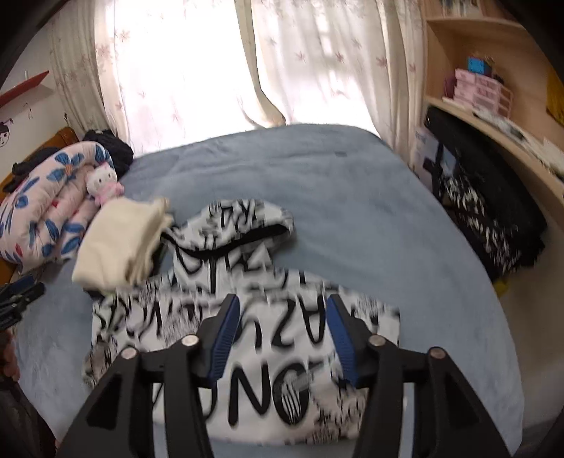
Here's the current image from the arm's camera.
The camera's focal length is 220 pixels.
Q: For this image, determine the depth of point (395, 75).
A: 0.736 metres.
Q: Tell me the distance from the camera to point (364, 309).
A: 0.360 metres.
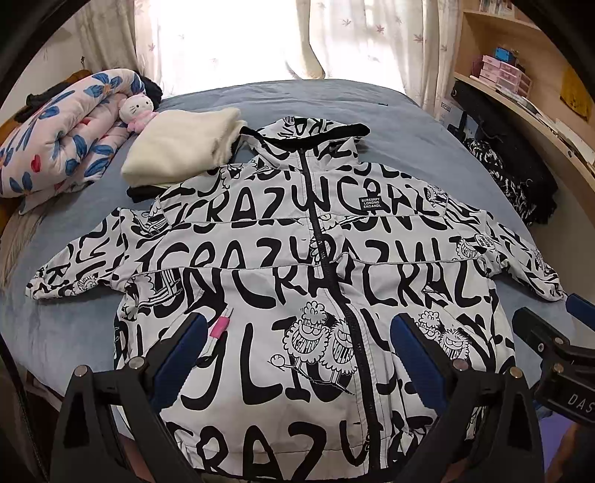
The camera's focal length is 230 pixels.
Q: For this image, determine the depth of point (221, 93).
A: 0.940 metres.
Q: Tell me the distance from the camera to point (113, 307).
A: 0.286 metres.
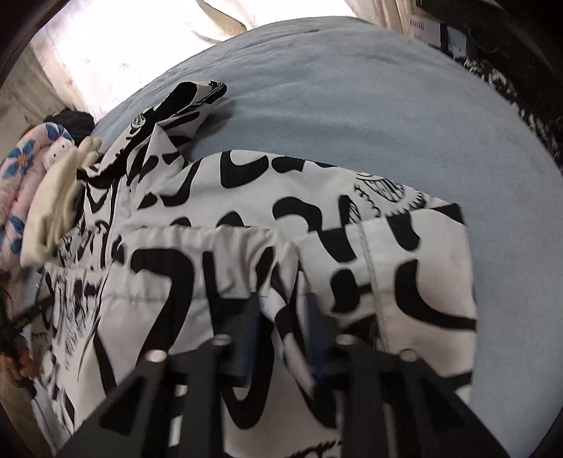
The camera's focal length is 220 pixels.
Q: For this image, determine the depth of point (296, 266).
A: 0.127 metres.
Q: Tell me the distance from the camera to point (216, 341).
A: 0.079 metres.
